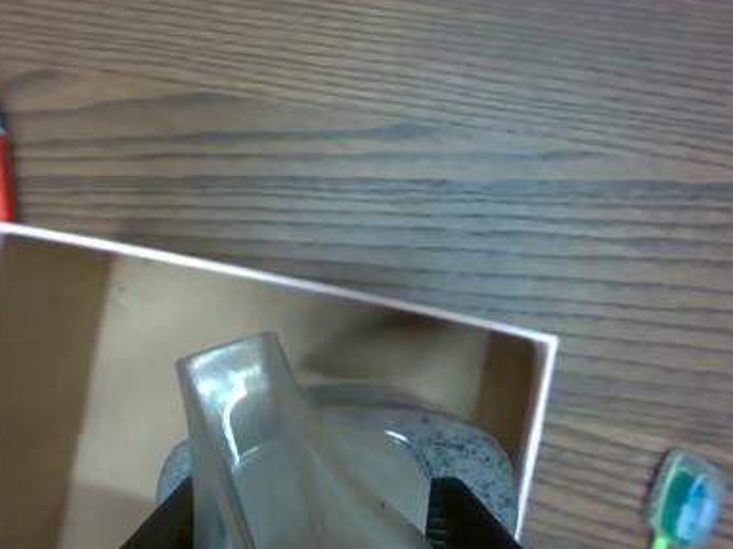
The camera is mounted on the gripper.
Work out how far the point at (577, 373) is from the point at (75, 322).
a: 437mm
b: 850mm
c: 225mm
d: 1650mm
c
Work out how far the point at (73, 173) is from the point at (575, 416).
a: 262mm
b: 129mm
a
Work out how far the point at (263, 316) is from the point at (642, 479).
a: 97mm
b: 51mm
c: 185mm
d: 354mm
c
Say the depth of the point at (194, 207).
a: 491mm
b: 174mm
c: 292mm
c
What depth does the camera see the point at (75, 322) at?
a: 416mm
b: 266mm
b
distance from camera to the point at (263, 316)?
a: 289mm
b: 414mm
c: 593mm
a
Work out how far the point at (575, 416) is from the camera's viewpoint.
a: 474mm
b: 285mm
b
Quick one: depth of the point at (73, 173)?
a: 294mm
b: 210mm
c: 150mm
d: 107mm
a
